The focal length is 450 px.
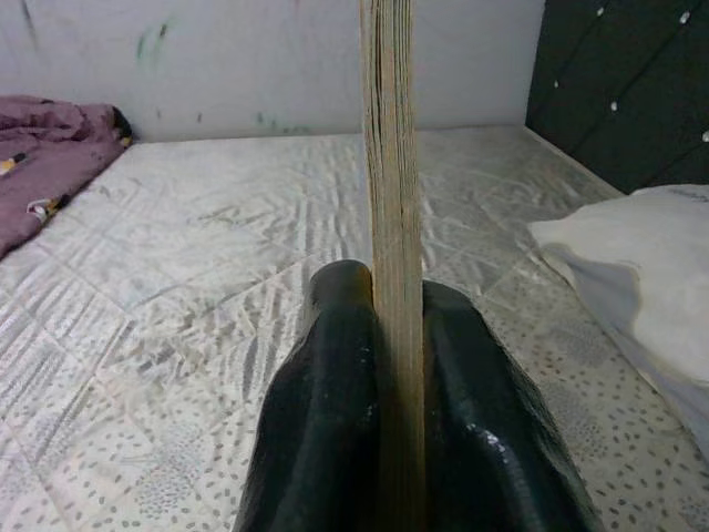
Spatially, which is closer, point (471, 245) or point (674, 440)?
point (674, 440)

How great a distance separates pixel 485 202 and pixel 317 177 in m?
0.417

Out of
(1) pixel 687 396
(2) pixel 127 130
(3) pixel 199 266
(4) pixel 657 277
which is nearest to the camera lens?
(1) pixel 687 396

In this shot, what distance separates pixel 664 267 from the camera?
0.556 metres

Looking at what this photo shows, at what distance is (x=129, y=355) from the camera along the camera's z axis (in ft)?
2.043

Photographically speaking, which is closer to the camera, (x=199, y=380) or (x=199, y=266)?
(x=199, y=380)

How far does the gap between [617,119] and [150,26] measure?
49.58 inches

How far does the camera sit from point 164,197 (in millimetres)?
1060

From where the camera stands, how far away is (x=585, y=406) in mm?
537

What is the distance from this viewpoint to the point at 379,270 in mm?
77

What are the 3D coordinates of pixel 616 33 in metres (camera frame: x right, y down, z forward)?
(0.588, -0.520, 1.002)

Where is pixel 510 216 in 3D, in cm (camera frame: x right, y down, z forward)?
(32.5, -10.1, 94.2)

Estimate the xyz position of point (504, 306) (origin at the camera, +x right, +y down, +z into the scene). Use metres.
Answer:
(0.232, 0.065, 0.699)

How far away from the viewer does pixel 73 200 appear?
41.76 inches

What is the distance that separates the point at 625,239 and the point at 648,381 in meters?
0.197

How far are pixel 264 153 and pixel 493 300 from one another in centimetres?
85.5

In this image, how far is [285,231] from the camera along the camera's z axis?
2.982ft

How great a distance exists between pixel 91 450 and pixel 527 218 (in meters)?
0.841

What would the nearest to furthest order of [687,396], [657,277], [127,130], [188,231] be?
[687,396] < [657,277] < [188,231] < [127,130]

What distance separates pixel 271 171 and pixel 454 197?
484 mm

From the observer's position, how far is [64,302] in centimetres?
73.0

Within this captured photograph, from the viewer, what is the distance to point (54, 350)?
0.636 metres

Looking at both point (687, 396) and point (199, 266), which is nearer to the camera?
point (687, 396)
